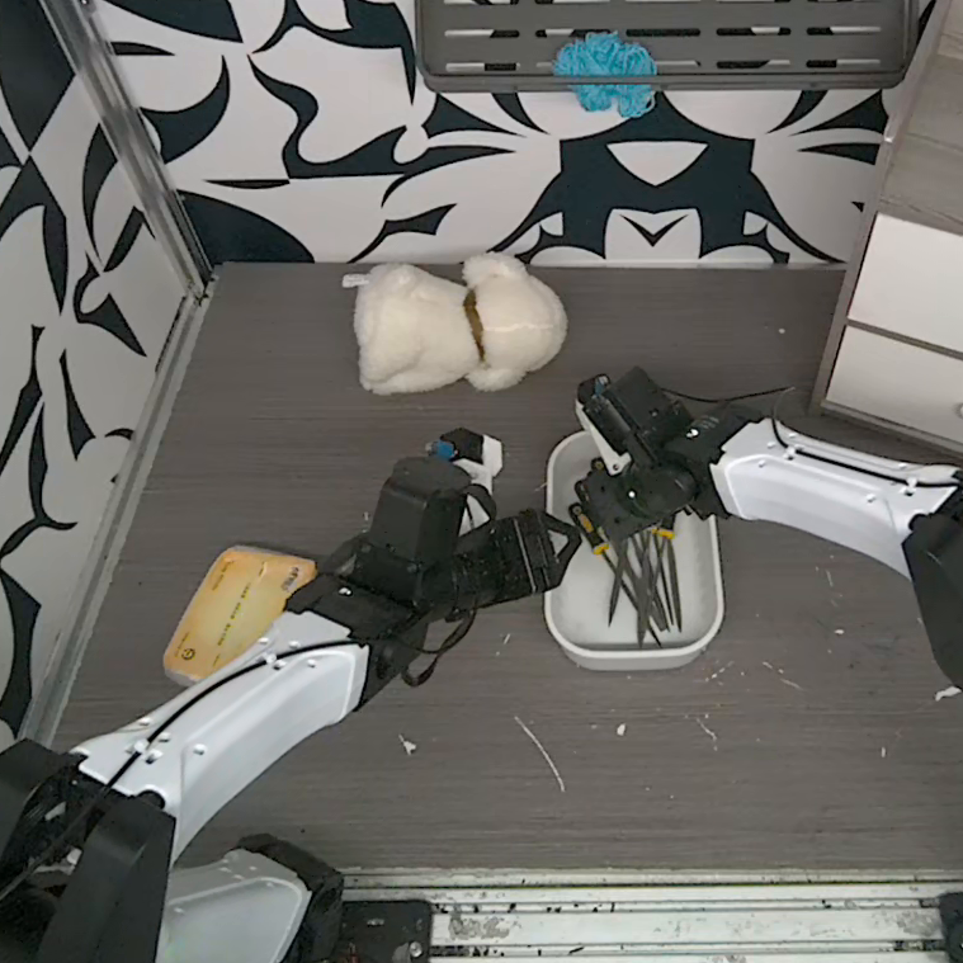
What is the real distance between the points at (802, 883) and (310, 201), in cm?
90.8
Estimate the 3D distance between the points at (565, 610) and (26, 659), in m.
0.518
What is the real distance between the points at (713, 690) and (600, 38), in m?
0.626
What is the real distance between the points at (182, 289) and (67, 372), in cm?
28.0
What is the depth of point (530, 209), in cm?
120.5
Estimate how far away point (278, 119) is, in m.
1.090
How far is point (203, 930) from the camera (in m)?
0.531
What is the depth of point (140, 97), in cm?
105.9
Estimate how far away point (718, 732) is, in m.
0.865
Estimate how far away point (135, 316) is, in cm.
111.2
